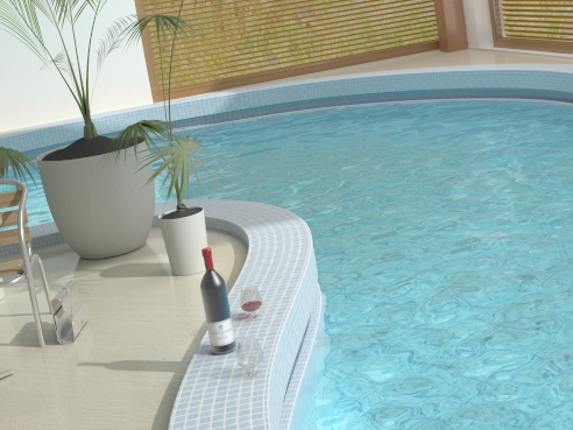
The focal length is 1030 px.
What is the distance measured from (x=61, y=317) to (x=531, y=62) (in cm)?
799

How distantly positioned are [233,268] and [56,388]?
1.46 metres

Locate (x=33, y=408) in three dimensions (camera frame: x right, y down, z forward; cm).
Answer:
(-100, 76, 435)

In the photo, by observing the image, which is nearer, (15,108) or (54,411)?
(54,411)

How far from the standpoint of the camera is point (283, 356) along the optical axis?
4.41 metres

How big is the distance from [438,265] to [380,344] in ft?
3.69

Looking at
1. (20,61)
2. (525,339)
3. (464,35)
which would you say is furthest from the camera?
(464,35)

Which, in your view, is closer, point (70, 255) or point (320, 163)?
point (70, 255)

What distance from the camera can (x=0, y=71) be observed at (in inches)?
497

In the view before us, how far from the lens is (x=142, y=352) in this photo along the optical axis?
4.74 meters

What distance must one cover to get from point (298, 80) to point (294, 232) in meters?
6.99

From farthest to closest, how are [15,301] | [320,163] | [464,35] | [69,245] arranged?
[464,35] > [320,163] > [69,245] > [15,301]

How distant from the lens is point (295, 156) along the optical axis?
9.84 m

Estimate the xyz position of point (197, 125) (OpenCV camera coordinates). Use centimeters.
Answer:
(-107, -109, 1265)

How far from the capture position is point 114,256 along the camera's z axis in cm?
640

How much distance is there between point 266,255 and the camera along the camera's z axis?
5577 mm

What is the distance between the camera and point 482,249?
241 inches

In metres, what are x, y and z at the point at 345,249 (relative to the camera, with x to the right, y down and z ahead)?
(0.38, 0.22, 6.61)

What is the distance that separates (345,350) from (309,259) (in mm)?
587

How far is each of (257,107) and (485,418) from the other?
8.89m

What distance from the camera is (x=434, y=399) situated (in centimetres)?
432

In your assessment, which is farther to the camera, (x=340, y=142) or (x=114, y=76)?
(x=114, y=76)

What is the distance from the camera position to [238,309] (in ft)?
15.8
